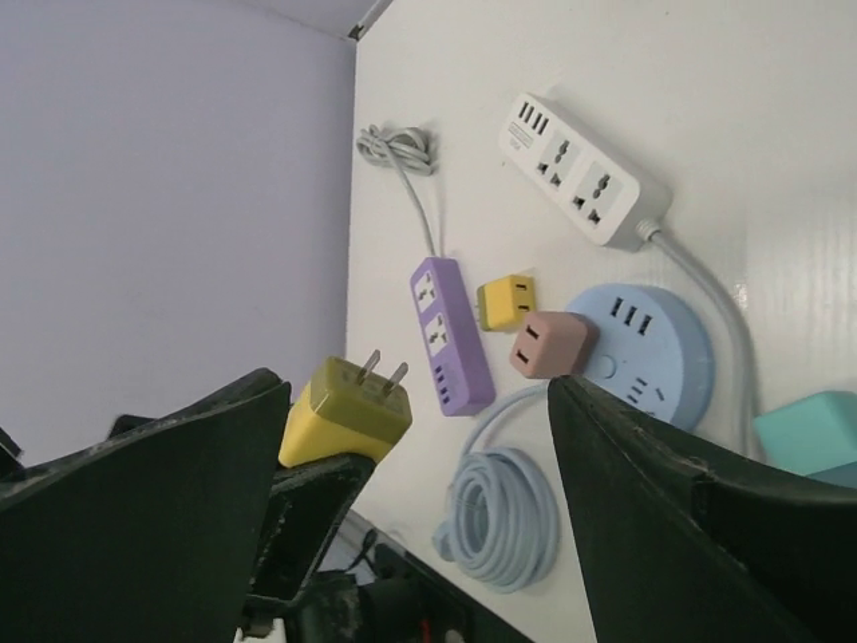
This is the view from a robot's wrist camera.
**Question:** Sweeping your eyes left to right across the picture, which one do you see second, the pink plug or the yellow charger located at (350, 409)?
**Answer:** the pink plug

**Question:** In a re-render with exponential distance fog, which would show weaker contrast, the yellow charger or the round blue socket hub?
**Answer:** the round blue socket hub

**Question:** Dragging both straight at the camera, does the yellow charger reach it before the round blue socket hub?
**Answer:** yes

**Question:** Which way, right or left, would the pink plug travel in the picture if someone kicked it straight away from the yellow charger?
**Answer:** right

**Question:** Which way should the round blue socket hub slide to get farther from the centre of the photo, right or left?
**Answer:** right

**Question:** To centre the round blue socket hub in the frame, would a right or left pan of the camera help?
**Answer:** right

